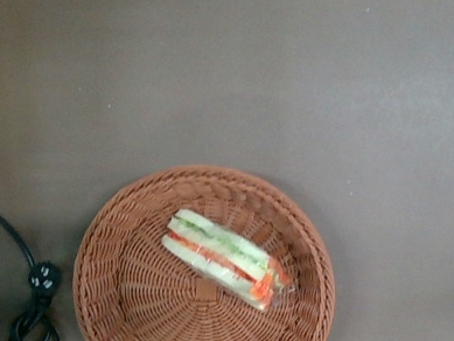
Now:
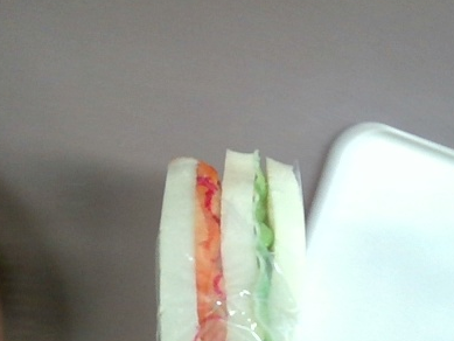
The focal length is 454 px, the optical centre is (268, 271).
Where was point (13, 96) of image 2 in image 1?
[305, 135]
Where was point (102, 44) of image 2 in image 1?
[356, 89]
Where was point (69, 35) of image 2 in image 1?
[335, 89]
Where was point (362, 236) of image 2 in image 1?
out of view
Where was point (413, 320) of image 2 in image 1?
out of view
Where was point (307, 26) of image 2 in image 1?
out of view
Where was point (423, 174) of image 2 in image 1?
out of view
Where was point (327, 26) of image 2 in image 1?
out of view
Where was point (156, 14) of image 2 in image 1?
[387, 61]
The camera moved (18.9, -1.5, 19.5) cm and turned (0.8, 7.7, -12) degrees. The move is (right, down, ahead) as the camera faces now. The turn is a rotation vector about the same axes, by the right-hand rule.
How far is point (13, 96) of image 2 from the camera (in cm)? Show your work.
Match in image 1: (305, 135)
Lens distortion: small
Without the rotation = (305, 135) rotated by (-0.8, -7.7, 12) degrees = (271, 147)
Parallax in x = 271 - 13 = 258 px
Pixels from centre = 271 - 268 = 3 px
Depth = (focal length * move right - pixels from centre * move ahead) / parallax = (454 * 18.9 - 3 * 19.5) / 258 = (8580.6 - 58.5) / 258 = 8522.1 / 258 = 33.0 cm
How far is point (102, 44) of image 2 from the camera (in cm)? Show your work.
Match in image 1: (356, 89)
Lens distortion: small
Without the rotation = (356, 89) rotated by (-0.8, -7.7, 12) degrees = (328, 116)
Parallax in x = 328 - 102 = 226 px
Pixels from centre = 328 - 268 = 60 px
Depth = (focal length * move right - pixels from centre * move ahead) / parallax = (454 * 18.9 - 60 * 19.5) / 226 = (8580.6 - 1170) / 226 = 7410.6 / 226 = 32.8 cm
